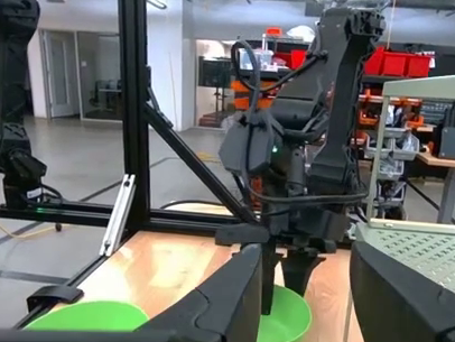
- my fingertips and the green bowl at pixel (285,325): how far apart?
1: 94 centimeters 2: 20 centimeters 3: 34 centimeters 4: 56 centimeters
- 3
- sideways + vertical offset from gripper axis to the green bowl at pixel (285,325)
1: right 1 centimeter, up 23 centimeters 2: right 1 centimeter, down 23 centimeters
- 2
